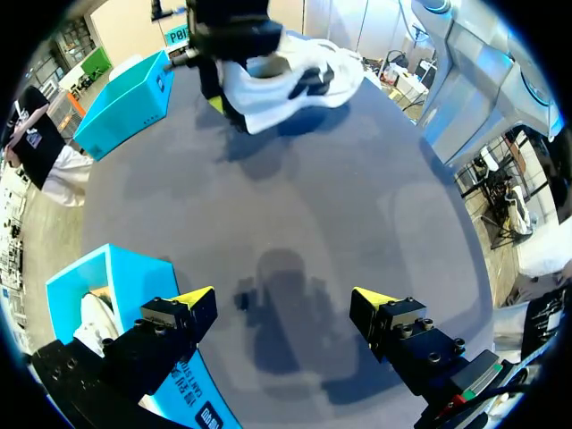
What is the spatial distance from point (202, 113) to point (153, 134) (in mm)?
149

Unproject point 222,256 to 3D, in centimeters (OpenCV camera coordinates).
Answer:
(-9.6, 5.9, 27.7)

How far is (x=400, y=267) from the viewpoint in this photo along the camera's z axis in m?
0.268

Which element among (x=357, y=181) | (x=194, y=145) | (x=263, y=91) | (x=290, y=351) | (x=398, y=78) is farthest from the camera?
(x=398, y=78)

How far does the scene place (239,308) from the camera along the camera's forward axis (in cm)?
25.1

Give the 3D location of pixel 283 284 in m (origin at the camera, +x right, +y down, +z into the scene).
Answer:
(-0.001, 0.095, 0.263)

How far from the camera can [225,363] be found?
21.9cm

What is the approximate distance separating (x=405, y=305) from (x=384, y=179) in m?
0.311

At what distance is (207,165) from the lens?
333 millimetres

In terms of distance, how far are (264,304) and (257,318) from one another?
0.025 meters

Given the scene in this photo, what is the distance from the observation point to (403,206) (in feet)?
0.997

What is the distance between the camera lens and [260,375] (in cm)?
21.3

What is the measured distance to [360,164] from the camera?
0.333 m

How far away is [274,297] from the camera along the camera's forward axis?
257mm

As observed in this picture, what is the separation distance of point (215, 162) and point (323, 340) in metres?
0.359

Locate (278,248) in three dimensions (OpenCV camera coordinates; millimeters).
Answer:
(-9, 45, 281)

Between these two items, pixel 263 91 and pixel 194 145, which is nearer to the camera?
pixel 263 91

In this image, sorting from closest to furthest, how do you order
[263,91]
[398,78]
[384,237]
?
[263,91], [384,237], [398,78]

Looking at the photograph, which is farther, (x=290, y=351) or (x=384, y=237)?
(x=384, y=237)

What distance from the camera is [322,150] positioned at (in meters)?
0.342

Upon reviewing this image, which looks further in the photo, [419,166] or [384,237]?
[419,166]

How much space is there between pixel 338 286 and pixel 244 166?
0.258 m

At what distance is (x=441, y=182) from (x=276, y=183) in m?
0.381
